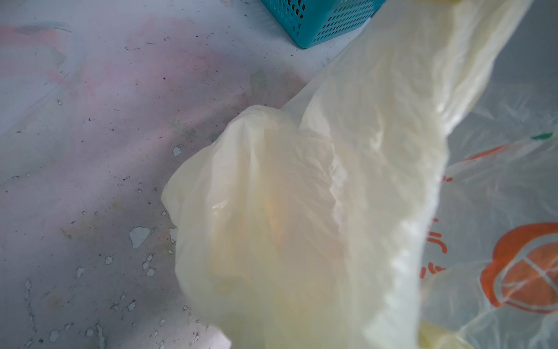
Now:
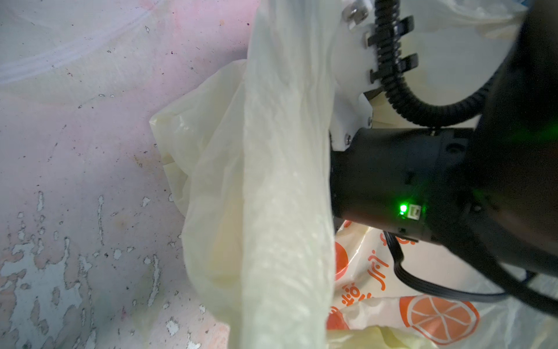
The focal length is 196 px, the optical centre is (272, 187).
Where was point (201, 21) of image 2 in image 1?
[116, 84]
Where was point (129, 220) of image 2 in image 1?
[64, 296]
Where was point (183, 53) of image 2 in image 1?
[101, 117]
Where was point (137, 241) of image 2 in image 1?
[75, 315]
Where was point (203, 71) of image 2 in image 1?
[125, 129]
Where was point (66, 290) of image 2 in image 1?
out of view
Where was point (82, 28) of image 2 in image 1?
out of view
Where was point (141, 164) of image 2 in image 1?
[70, 235]
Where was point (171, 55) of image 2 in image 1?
[89, 121]
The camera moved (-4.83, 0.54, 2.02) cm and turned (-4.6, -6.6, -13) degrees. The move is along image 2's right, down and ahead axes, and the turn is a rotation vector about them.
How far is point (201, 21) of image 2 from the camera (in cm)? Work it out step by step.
Same point in image 1: (116, 84)
Lens distortion: small, but non-square pixels can throw off triangulation
Estimated depth ≈ 23.6 cm
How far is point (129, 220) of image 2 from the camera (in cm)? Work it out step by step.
Same point in image 1: (64, 296)
Lens distortion: small, but non-square pixels can throw off triangulation
Estimated depth ≈ 18.4 cm
